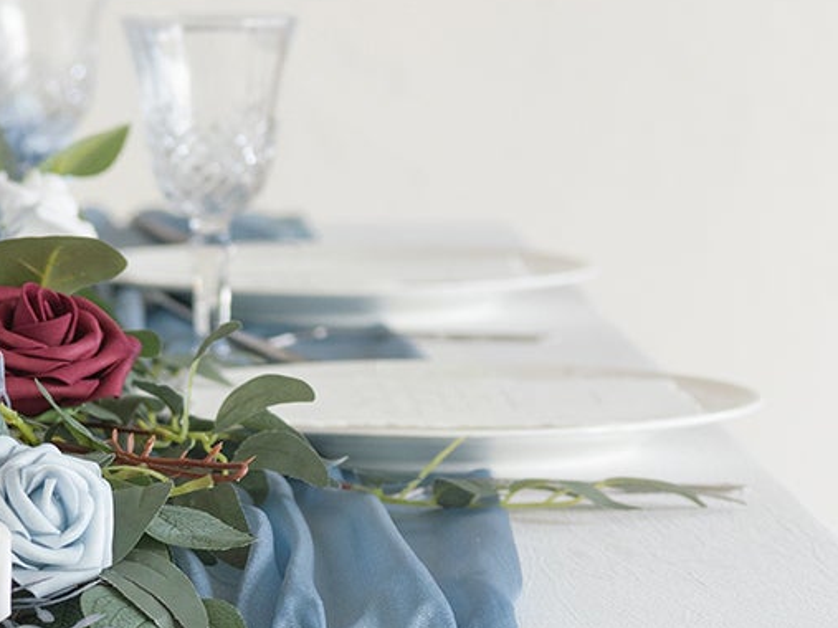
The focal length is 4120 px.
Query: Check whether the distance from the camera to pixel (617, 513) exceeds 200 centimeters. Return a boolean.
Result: False
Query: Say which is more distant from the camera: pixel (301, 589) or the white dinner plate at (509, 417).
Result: The white dinner plate at (509, 417).
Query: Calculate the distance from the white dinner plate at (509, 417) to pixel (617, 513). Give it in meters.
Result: 0.093 meters.
